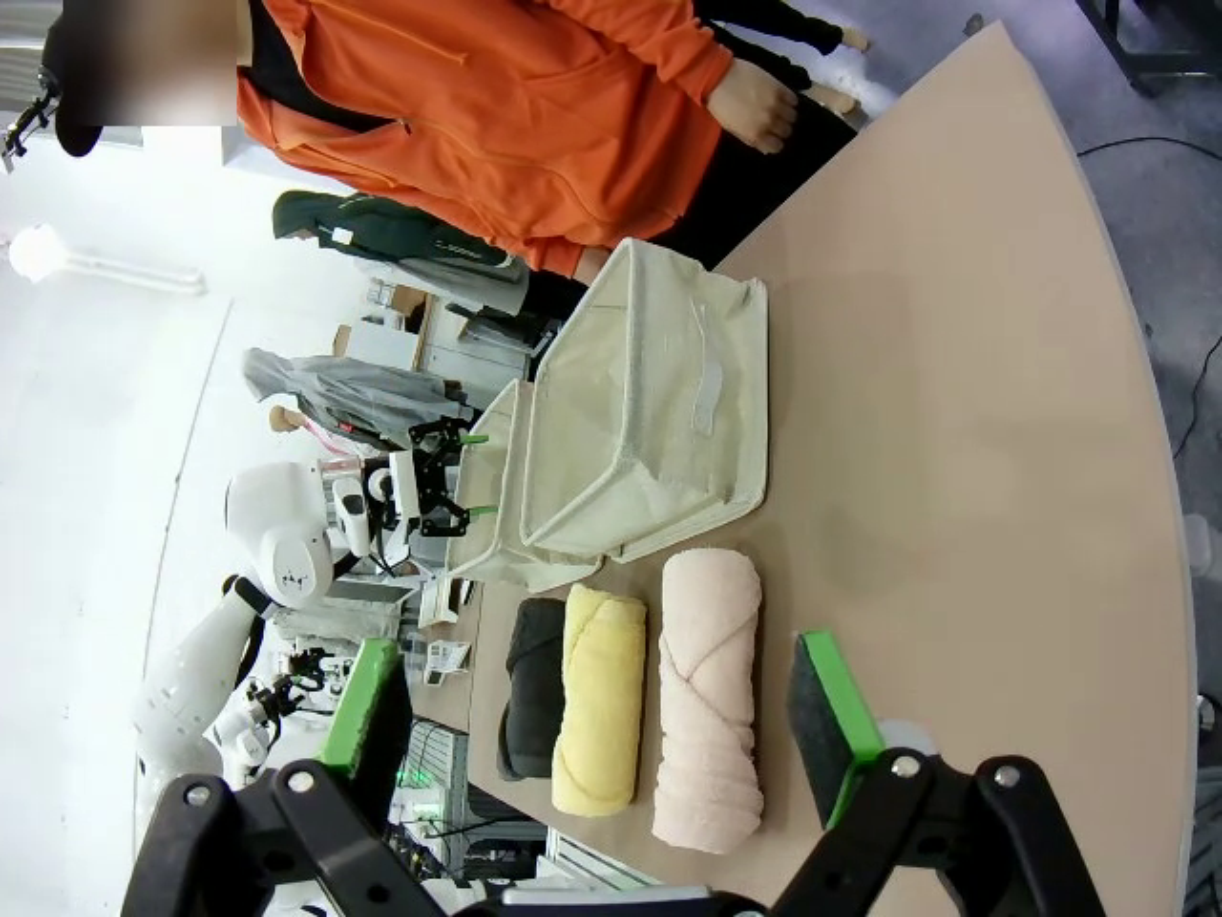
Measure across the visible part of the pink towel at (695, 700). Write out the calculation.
Actual size: about 6.9 cm
Endpoints: (658, 699), (752, 703)
Size in the image = sqrt((752 - 658)^2 + (703 - 699)^2) = 94 px
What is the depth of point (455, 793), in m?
1.98
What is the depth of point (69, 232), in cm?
363.4
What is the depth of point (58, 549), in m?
3.79
